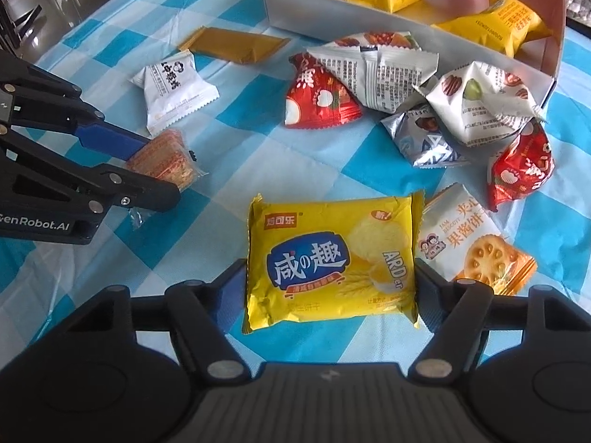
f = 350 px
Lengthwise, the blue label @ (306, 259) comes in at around 0.03 m.
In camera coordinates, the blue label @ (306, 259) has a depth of 0.13 m.
